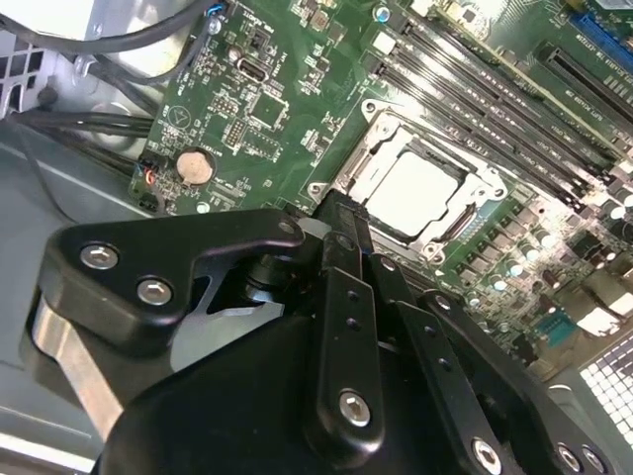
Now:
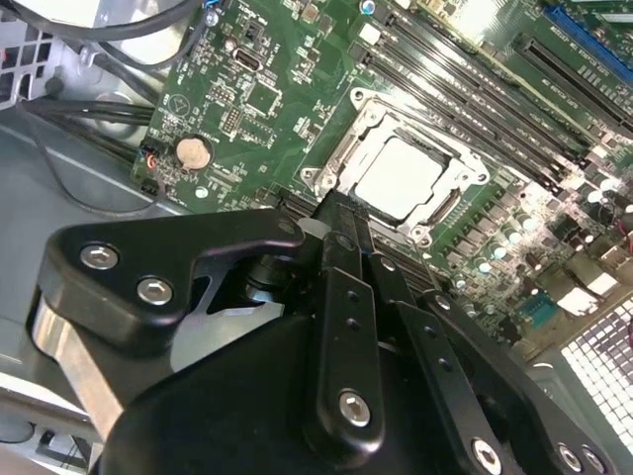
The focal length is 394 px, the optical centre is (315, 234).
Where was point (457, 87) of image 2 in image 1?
[475, 99]
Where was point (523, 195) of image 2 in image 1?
[542, 211]
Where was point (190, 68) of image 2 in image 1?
[191, 79]
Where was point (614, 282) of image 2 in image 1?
out of view
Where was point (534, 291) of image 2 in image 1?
[551, 309]
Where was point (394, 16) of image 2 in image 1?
[410, 24]
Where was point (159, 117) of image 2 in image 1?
[159, 129]
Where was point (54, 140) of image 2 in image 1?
[47, 153]
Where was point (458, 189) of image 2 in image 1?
[474, 205]
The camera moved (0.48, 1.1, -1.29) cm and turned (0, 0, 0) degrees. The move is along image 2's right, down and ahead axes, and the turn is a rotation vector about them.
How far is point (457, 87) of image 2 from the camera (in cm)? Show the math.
In image 1: (475, 99)
Lens distortion: small
Without the rotation = (475, 99) rotated by (0, 0, 0) degrees = (475, 99)
Parallax in x = 475 - 457 = 18 px
Pixels from centre = 475 - 315 = 160 px
Depth = (focal length * move right - pixels from centre * move ahead) / parallax = (394 * 0.48 - 160 * (-1.29)) / 18 = (189.12 - (-206.4)) / 18 = 395.52 / 18 = 22.0 cm
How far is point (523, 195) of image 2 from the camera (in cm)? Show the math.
In image 1: (542, 211)
Lens distortion: small
Without the rotation = (542, 211) rotated by (0, 0, 0) degrees = (542, 211)
Parallax in x = 542 - 523 = 19 px
Pixels from centre = 542 - 315 = 227 px
Depth = (focal length * move right - pixels from centre * move ahead) / parallax = (394 * 0.48 - 227 * (-1.29)) / 19 = (189.12 - (-292.83)) / 19 = 481.95 / 19 = 25.4 cm
